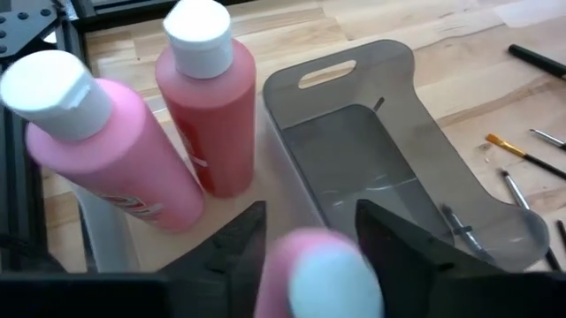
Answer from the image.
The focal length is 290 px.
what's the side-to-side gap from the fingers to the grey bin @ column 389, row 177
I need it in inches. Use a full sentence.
Centering the tool tip on the grey bin @ column 389, row 177 calls for a sideways translation of 3.6 inches to the right.
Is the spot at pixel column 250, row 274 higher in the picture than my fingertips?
No.
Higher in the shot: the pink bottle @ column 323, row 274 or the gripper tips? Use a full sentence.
In the shot, the gripper tips appear higher than the pink bottle @ column 323, row 274.
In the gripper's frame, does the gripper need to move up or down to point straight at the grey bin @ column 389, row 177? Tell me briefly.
It's down.
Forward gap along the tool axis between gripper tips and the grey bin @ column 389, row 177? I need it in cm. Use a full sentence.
To be level with the grey bin @ column 389, row 177, the gripper must still advance 16.5 centimeters.
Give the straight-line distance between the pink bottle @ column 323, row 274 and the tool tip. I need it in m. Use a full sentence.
The straight-line distance between the gripper tips and the pink bottle @ column 323, row 274 is 0.028 meters.
